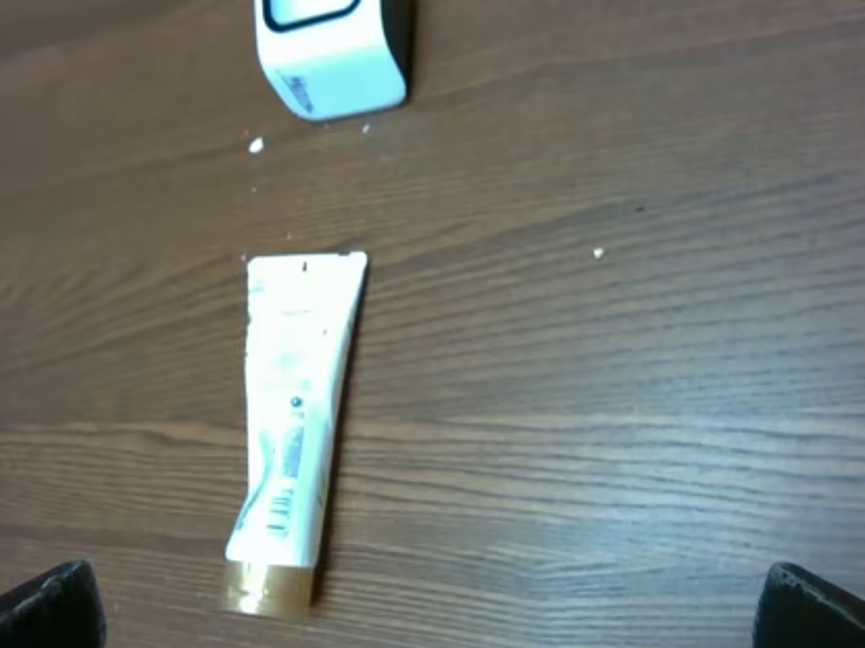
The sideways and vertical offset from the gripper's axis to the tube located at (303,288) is 0.078 m to the left and 0.068 m down.
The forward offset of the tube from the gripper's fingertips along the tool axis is 0.327 m.
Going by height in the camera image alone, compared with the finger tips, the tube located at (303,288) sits higher.
